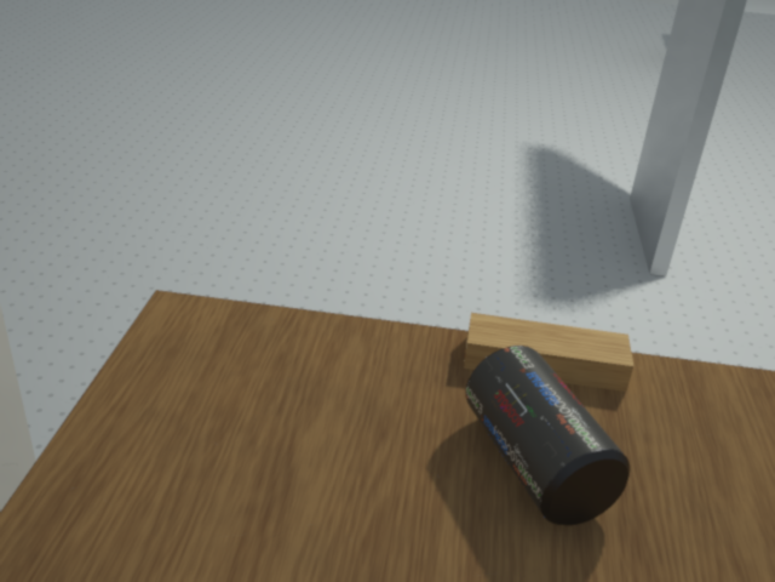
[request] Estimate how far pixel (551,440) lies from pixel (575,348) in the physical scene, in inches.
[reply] 6.4
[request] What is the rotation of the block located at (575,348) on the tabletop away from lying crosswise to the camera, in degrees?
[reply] 9
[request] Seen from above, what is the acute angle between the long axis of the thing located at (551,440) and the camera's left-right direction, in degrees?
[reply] 69
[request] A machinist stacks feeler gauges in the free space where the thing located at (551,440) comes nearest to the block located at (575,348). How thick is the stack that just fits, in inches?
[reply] 1.4
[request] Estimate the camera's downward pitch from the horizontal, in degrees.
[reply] 33
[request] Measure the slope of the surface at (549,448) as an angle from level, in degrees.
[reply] 42
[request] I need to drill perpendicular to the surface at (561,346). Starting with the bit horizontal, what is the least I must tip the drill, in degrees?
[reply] 90
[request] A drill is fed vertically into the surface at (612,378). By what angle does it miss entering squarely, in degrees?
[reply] 90
